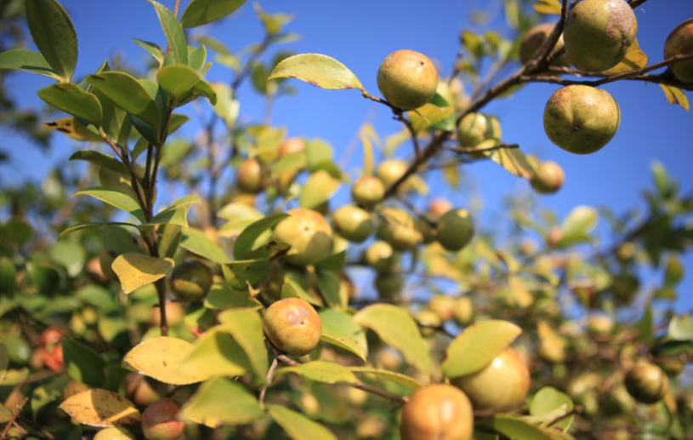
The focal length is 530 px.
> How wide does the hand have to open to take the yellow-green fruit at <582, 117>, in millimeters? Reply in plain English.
The yellow-green fruit at <582, 117> has a width of 37 millimeters.
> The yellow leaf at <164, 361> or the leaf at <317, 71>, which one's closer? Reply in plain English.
Of the leaf at <317, 71> and the yellow leaf at <164, 361>, the one in front from the camera's view is the yellow leaf.
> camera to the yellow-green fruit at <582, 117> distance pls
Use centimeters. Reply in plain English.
The yellow-green fruit at <582, 117> sits 25.8 centimeters from the camera.
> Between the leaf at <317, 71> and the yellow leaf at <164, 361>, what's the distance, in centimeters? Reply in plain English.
Going straight from the leaf at <317, 71> to the yellow leaf at <164, 361> covers 16.7 centimeters.
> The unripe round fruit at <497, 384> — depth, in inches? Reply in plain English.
The distance from the camera to the unripe round fruit at <497, 384> is 9.0 inches.
